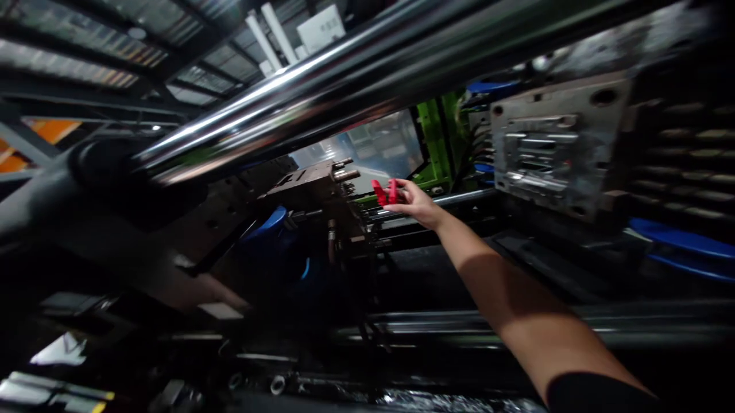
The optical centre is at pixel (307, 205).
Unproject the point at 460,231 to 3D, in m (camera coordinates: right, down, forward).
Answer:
(0.266, 0.061, 0.315)

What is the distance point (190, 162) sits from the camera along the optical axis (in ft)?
0.71

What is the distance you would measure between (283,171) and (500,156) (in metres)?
0.67

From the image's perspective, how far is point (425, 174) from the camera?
1.08m

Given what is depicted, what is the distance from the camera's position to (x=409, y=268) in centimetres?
93.6

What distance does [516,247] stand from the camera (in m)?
0.78

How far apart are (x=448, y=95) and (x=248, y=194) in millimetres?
1061

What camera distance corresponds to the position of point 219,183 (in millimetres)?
353

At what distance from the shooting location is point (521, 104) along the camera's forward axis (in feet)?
1.30

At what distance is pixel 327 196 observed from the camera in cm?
42.0

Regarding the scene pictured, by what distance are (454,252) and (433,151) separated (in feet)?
3.06

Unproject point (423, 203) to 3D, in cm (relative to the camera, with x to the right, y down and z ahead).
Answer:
(22.7, -0.4, 35.7)

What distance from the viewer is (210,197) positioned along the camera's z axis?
320 mm

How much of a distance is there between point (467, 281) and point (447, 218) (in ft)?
0.48

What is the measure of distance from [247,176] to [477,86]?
2.431 feet

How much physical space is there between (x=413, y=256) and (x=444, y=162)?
71.3 centimetres

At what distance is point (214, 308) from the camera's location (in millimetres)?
334

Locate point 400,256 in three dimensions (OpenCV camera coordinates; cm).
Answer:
(52.1, 38.2, 101.5)
